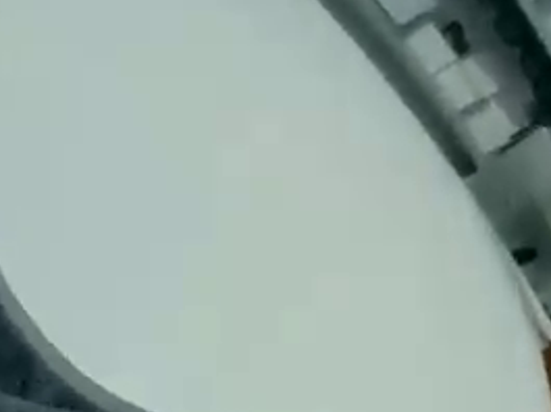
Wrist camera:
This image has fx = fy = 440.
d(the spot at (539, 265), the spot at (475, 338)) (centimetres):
66.9
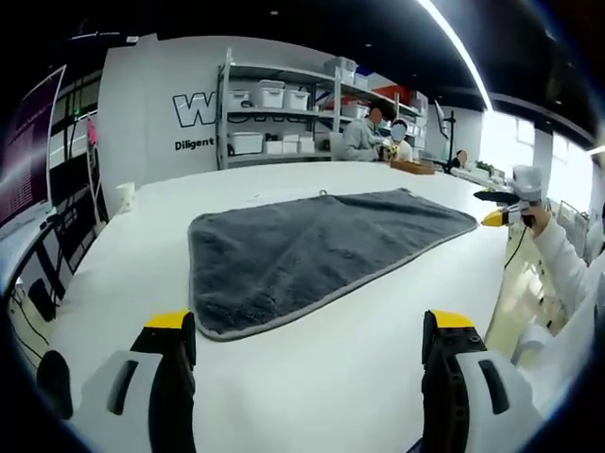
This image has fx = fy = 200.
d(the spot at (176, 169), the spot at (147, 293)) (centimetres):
256.1
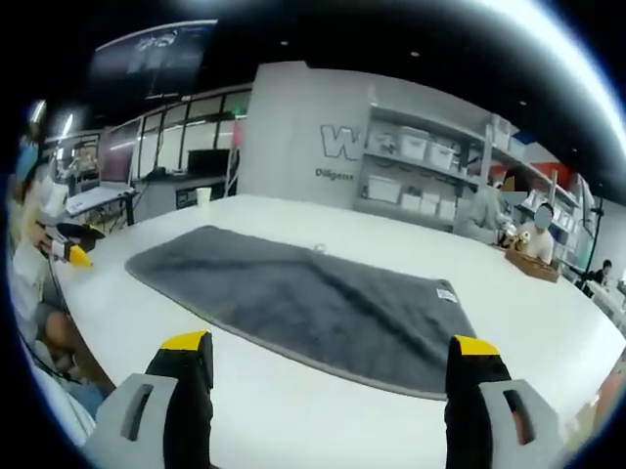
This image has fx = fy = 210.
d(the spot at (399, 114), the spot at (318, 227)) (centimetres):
199.9
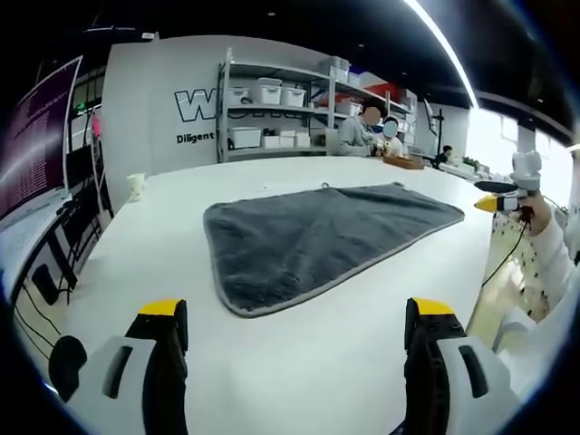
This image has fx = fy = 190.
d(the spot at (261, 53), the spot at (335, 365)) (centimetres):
336.1
